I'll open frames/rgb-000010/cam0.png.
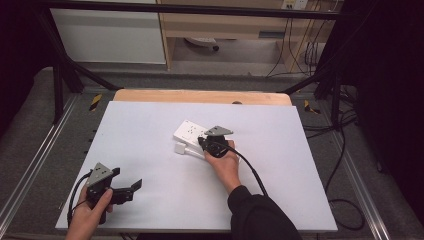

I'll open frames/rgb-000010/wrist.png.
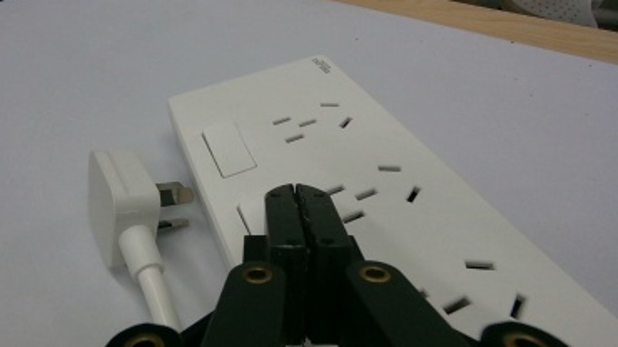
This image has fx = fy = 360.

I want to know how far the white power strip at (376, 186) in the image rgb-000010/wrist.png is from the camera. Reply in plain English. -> Around 126mm.
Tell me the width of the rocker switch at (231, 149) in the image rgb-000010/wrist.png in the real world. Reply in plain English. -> Close to 13mm.
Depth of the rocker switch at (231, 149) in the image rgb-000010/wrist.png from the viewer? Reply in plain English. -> It's about 143mm away.
